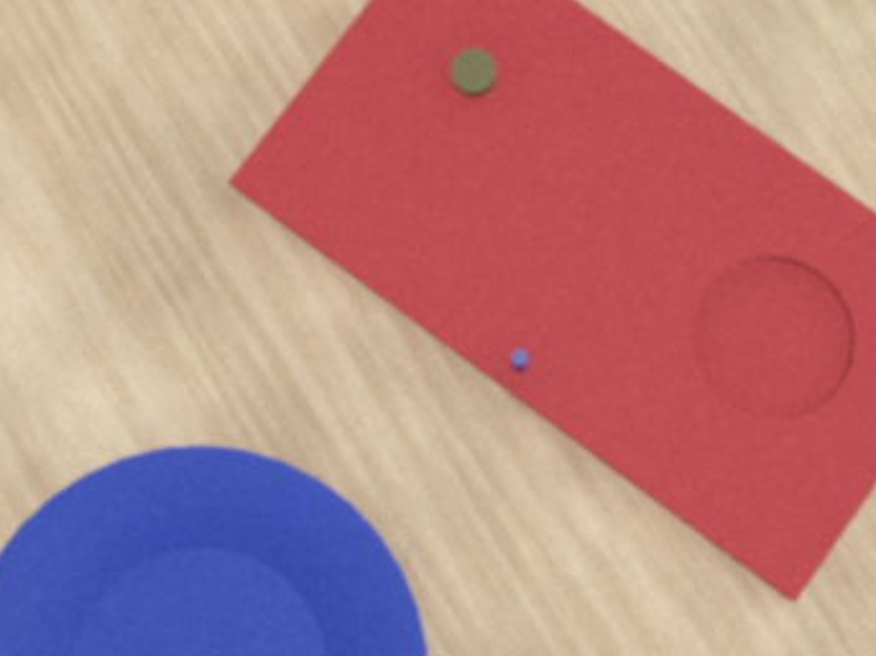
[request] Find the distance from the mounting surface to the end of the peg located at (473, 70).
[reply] 0.007 metres.
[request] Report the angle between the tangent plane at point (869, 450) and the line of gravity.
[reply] 90°.
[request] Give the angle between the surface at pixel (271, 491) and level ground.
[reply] 14°.
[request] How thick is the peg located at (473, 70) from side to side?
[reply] 0.014 metres.
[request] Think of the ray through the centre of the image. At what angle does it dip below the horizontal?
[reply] 84°.
